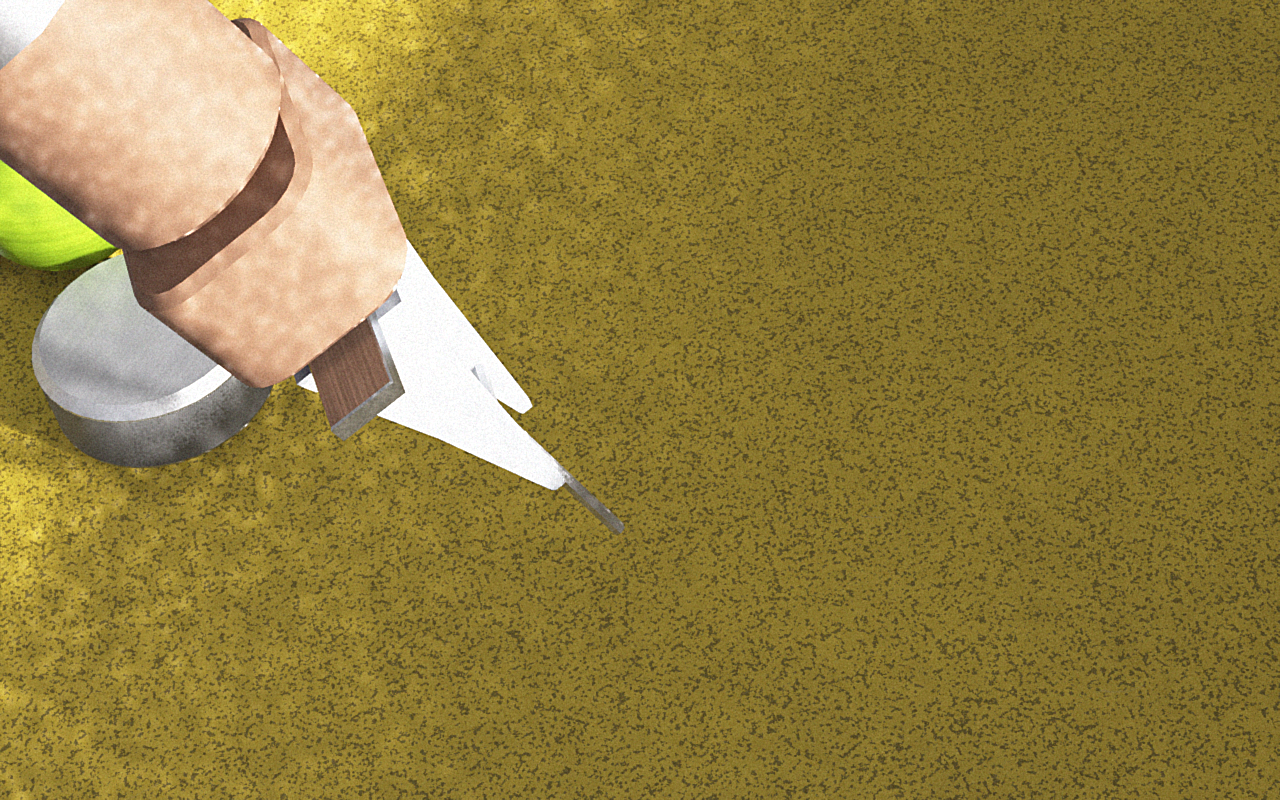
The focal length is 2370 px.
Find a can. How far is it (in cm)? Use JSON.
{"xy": [132, 378], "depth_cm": 84.4}
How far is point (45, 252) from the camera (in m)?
0.90
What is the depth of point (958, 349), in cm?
85.1
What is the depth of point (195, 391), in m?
0.84
